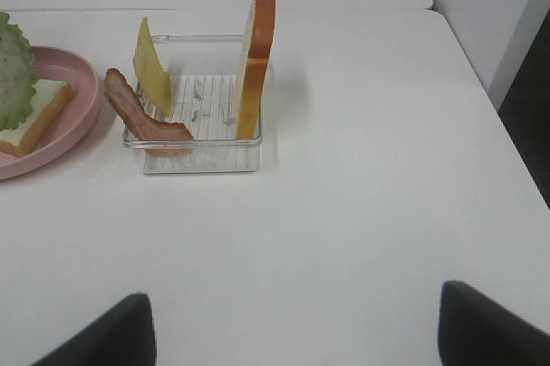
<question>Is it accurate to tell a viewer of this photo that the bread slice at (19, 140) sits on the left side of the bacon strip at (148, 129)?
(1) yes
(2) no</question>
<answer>1</answer>
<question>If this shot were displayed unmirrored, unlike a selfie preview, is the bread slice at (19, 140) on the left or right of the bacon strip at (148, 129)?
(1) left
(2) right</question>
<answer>1</answer>
